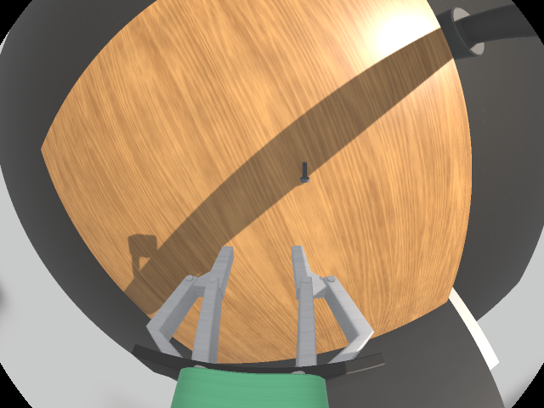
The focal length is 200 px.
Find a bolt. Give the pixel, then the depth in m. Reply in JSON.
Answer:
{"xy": [304, 173], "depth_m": 0.226}

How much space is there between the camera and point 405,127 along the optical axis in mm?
201

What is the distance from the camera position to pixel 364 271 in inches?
11.76

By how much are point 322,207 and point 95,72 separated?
1.372 ft

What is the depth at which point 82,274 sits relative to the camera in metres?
1.465

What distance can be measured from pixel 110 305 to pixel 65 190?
8.188 feet

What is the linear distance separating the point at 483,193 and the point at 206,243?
185.3 centimetres

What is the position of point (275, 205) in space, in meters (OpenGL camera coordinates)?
(0.005, -0.002, -0.253)

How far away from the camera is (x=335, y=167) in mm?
229

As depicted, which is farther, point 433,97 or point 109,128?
point 109,128

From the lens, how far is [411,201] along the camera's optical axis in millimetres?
243

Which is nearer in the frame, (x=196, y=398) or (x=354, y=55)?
(x=196, y=398)

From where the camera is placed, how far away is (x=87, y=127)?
20.7cm

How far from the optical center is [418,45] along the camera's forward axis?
14.8cm

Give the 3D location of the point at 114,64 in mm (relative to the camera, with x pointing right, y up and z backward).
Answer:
(-234, 207, -169)

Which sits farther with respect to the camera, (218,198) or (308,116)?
(218,198)

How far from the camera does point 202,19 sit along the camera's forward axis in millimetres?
154

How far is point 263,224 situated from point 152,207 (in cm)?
17.3
